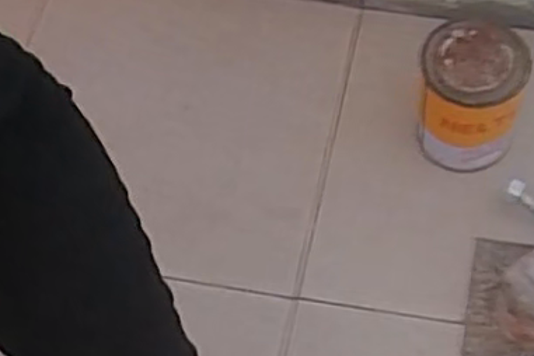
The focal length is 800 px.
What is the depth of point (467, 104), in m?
0.609
